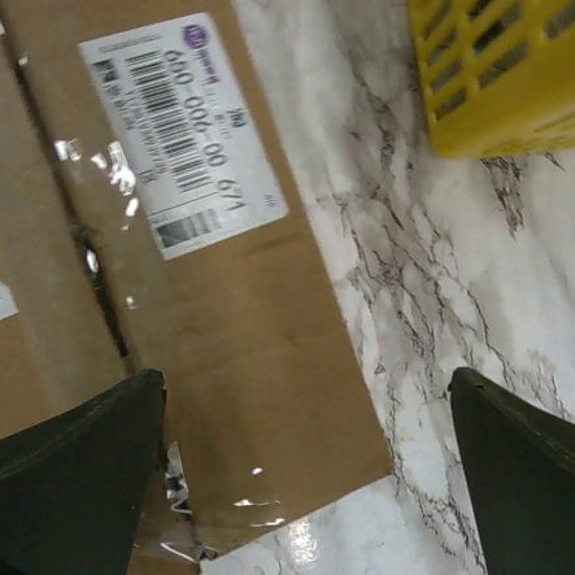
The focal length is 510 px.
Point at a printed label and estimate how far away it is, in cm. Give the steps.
Position in the image: (162, 77)
Endpoints: (143, 27), (227, 238)
Size in pixels = sqrt((227 - 143)^2 + (238 - 27)^2) = 227 px
Actual size ≈ 7.5 cm
Depth = focal length * actual size / size in pixels = 510 * 7.5 / 227 = 16.9 cm
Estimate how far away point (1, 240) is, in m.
0.15
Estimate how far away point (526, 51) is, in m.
0.19
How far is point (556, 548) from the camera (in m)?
0.08
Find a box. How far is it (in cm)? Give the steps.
Position in the image: (273, 422)
Endpoints: (107, 277), (300, 202)
Size in pixels = sqrt((300 - 107)^2 + (277 - 202)^2) = 207 px
Actual size ≈ 6.9 cm
Depth = focal length * actual size / size in pixels = 510 * 6.9 / 207 = 17.0 cm
